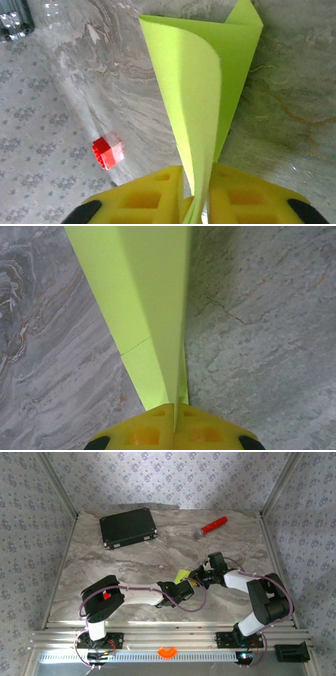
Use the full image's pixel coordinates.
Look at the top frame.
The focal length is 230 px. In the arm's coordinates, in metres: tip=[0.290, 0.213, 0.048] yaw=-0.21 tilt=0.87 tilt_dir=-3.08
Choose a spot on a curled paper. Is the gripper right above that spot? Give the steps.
Curled paper: pixel (203, 74)
Going straight down, the gripper lands at: (247, 132)
Gap right in the image ≈ -0.017 m
Gap up in the image ≈ 0.031 m
Image right, in the arm's axes = (cos(yaw), sin(yaw)) = (cos(-0.21), sin(-0.21)) = (0.978, -0.208)
Image up, in the arm's axes = (-sin(yaw), cos(yaw)) = (0.208, 0.978)
Move = gap right · image right + gap up · image up = -0.017 · (0.978, -0.208) + 0.031 · (0.208, 0.978) = (-0.010, 0.034) m
Target = tip + move = (0.290, 0.213) + (-0.010, 0.034) = (0.280, 0.247) m
Length of the move = √((-0.010)² + 0.034²) = 0.035 m
Lined up (within 0.02 m)? 0.035 ≥ 0.02, so no
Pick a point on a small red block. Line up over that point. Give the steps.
Small red block: pixel (108, 151)
Going straight down, the gripper lands at: (247, 132)
Gap right in the image ≈ -0.259 m
Gap up in the image ≈ -0.254 m
Image right, in the arm's axes = (cos(yaw), sin(yaw)) = (cos(-0.21), sin(-0.21)) = (0.978, -0.208)
Image up, in the arm's axes = (-sin(yaw), cos(yaw)) = (0.208, 0.978)
Move = gap right · image right + gap up · image up = -0.259 · (0.978, -0.208) + (-0.254) · (0.208, 0.978) = (-0.306, -0.195) m
Target = tip + move = (0.290, 0.213) + (-0.306, -0.195) = (-0.016, 0.018) m
Length of the move = √((-0.306)² + (-0.195)²) = 0.363 m
Lined up before the move (within 0.02 m)? 0.363 ≥ 0.02, so no
